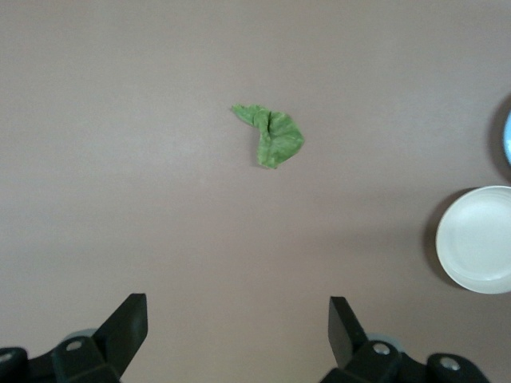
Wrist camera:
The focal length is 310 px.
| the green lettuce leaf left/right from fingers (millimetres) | right: 52 |
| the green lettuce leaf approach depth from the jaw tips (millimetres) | 414 |
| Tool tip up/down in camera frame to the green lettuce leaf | up |
